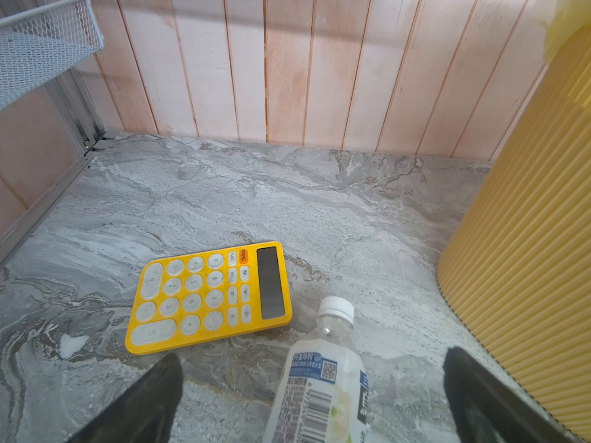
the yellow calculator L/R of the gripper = Left.
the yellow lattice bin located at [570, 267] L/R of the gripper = Right.
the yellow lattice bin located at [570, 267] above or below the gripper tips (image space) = Above.
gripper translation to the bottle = 3 mm right; 82 mm down; 28 mm forward.
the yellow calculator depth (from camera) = 245 mm.
